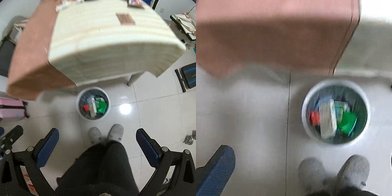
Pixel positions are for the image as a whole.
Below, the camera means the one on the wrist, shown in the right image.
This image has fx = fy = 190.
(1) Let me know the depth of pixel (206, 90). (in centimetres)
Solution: 103.9 centimetres
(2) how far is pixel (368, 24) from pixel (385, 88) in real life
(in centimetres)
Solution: 74.9 centimetres
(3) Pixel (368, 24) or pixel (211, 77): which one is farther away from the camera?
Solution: pixel (211, 77)
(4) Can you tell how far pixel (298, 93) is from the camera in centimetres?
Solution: 98.4 centimetres
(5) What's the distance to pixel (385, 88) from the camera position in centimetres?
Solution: 94.6 centimetres
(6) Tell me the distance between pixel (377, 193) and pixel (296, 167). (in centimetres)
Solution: 46.7 centimetres
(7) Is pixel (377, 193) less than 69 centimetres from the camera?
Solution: nope
